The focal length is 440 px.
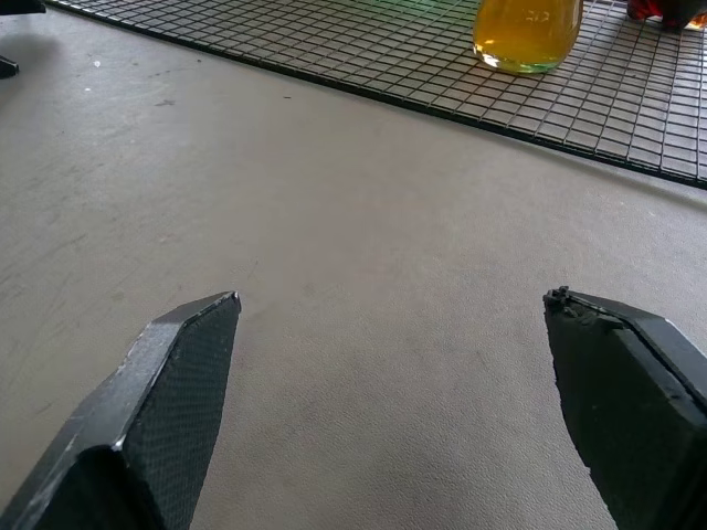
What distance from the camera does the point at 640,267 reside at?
145mm

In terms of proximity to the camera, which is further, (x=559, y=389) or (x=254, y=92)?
(x=254, y=92)

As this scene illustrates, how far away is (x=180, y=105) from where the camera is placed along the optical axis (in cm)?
21.7

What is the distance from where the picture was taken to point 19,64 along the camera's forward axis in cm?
24.5

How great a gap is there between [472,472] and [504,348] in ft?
0.121

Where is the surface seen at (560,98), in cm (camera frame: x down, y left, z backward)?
(-9.0, -11.7, -23.5)

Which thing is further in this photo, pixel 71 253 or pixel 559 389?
pixel 71 253

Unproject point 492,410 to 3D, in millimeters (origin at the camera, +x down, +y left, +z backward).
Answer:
(36, -36, -107)

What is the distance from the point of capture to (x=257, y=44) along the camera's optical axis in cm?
27.2

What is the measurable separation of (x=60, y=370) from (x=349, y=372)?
0.073 m

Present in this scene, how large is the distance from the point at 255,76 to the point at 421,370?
0.655 feet

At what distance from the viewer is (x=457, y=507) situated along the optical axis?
9.1 cm

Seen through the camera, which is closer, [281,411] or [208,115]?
[281,411]

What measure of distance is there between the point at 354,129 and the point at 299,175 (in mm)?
45

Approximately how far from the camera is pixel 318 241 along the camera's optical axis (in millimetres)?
149

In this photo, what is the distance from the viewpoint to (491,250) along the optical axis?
0.149 m

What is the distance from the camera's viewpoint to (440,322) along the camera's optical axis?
0.126m
